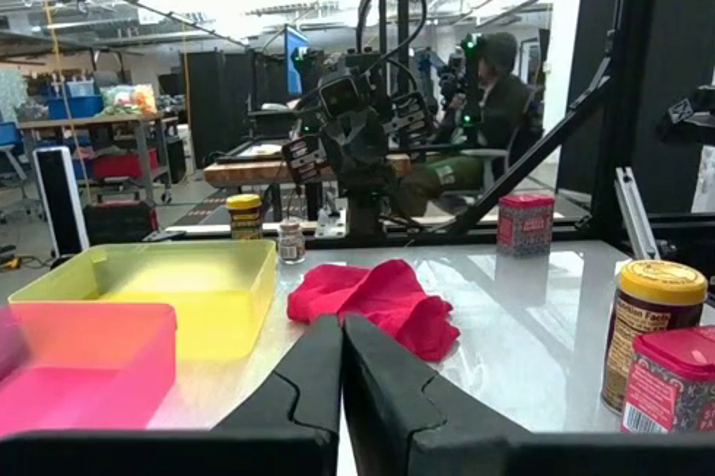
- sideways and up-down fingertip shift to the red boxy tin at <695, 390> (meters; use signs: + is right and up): [+0.217, -0.110]
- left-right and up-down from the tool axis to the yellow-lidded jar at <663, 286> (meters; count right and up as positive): [+0.230, -0.071]
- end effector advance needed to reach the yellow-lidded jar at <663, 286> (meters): 0.190
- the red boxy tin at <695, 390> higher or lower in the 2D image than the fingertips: lower
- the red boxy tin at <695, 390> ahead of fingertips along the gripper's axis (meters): 0.131
